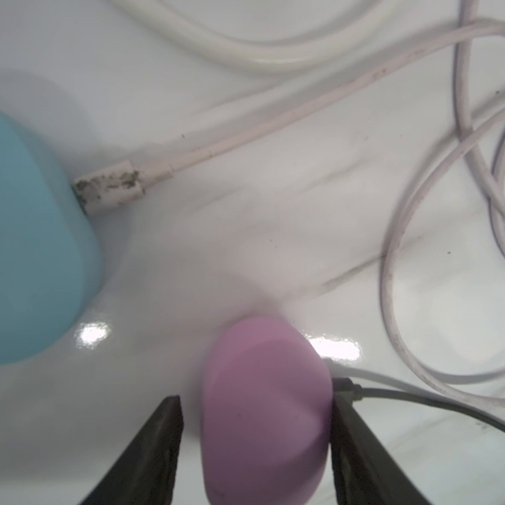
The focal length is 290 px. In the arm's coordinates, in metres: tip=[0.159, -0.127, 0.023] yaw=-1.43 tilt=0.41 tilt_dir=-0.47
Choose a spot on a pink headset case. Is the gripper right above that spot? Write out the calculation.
Pink headset case: at (263, 423)
Spot straight below the gripper: (256, 414)
Offset right in the picture ≈ -0.002 m
Offset up in the picture ≈ 0.007 m (measured parallel to the ground, though from here the point appears below the landing spot)
Picture right, in the arm's axes = (cos(yaw), sin(yaw)) = (cos(-1.43), sin(-1.43)) = (0.140, -0.990)
Picture up, in the arm's axes = (-sin(yaw), cos(yaw)) = (0.990, 0.140)
Move = offset right × picture right + offset up × picture up = -0.002 × (0.140, -0.990) + 0.007 × (0.990, 0.140) = (0.007, 0.003) m
Goal = tip + move = (0.159, -0.127) + (0.007, 0.003) = (0.166, -0.124) m
Length of the move = √(0.007² + 0.003²) = 0.008 m
Lined up (within 0.02 m)? 0.008 < 0.02, so yes
